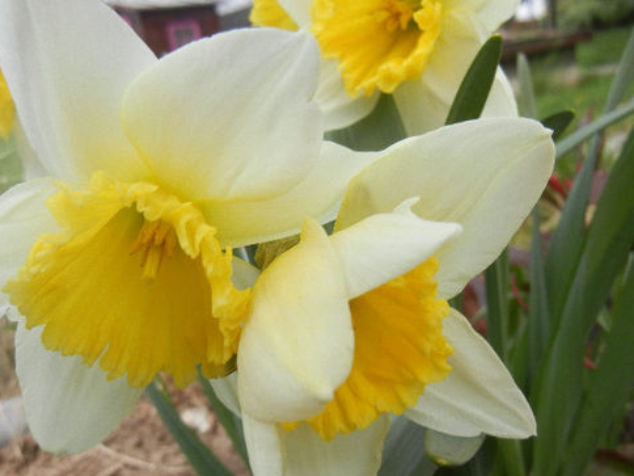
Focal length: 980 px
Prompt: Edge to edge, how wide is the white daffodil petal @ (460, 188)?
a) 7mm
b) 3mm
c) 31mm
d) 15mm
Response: c

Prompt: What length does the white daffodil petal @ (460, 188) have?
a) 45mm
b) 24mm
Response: a

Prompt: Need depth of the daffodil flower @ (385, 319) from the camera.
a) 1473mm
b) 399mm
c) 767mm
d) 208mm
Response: d

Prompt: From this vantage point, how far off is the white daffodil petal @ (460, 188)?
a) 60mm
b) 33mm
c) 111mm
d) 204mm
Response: d

